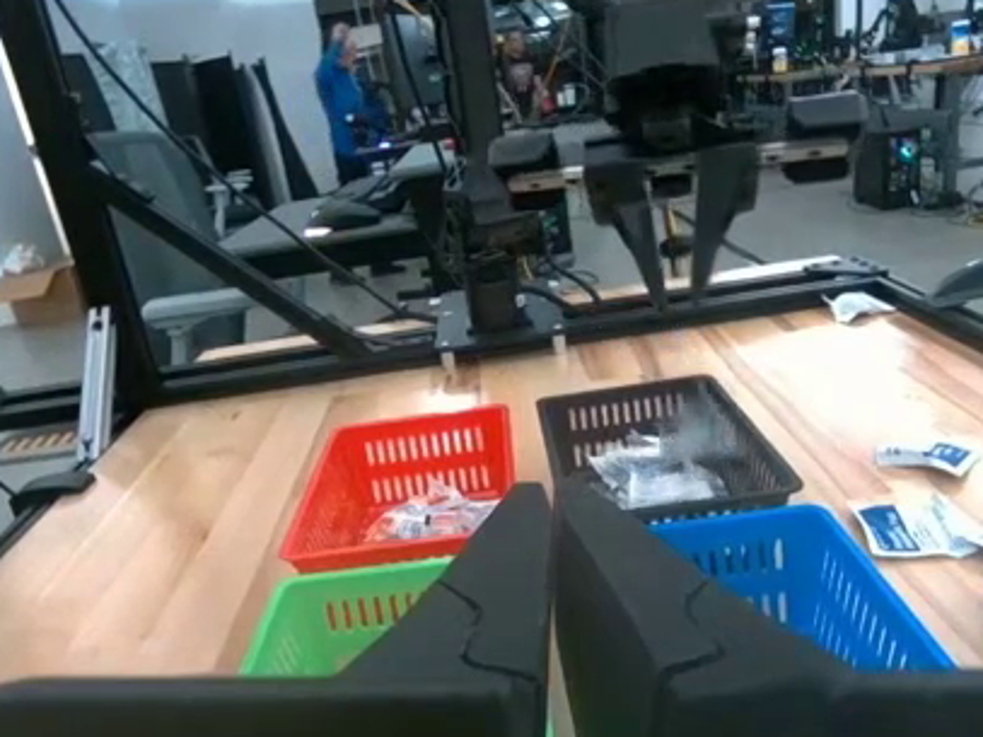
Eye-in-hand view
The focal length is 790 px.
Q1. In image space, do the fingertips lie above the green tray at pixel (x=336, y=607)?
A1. Yes.

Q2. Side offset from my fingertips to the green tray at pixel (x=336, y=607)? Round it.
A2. I'd say 7 centimeters to the left.

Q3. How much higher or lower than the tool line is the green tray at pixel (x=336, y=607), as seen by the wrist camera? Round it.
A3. Move 16 centimeters down.

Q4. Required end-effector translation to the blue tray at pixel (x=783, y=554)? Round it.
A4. Shift 12 centimeters to the right, 13 centimeters down and 19 centimeters forward.

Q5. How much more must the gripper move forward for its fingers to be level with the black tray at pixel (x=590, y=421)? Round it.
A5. It's 35 centimeters.

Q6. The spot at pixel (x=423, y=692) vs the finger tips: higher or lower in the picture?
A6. The spot at pixel (x=423, y=692) is lower in the picture.

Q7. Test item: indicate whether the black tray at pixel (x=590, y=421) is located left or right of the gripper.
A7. Going by the photo, right.

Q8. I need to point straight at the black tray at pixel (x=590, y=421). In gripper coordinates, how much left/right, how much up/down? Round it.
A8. The alignment correction needed for the black tray at pixel (x=590, y=421) in the gripper frame is 6 centimeters to the right and 14 centimeters down.

